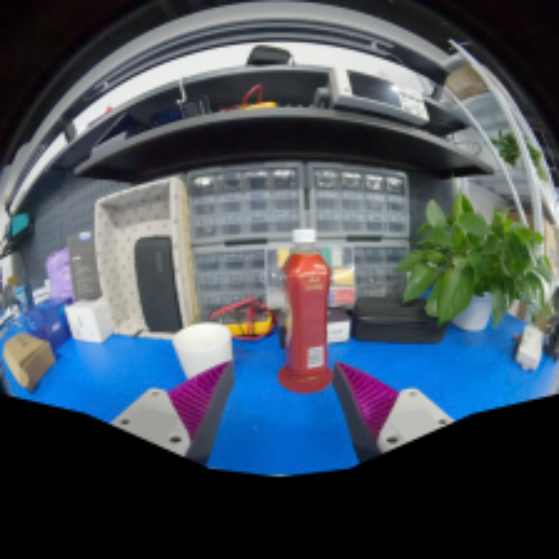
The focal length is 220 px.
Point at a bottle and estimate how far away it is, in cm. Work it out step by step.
Pixel: (305, 370)
Endpoints: (285, 311), (325, 311)
Apparent span = 325 − 285 = 40 px
Actual span ≈ 5.3 cm
Depth = focal length × actual span / apparent span = 220 × 5.3 / 40 = 29.1 cm
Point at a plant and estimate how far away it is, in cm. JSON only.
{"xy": [462, 258], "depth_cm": 28.8}
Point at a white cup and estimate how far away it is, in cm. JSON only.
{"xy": [203, 353], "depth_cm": 25.7}
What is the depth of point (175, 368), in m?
0.34
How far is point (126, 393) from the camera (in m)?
0.25
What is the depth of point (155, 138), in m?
0.31
